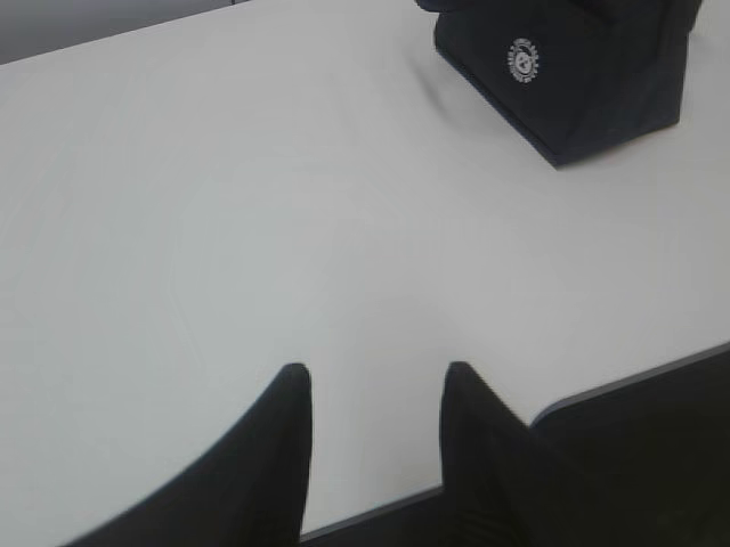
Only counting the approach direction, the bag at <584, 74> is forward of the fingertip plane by 323 mm.
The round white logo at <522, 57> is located 409 mm from the end effector's fingertips.
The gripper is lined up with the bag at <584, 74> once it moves 151 mm to the right and 52 mm up.
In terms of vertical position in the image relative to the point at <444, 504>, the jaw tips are further up.
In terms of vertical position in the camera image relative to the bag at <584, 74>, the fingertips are further down.
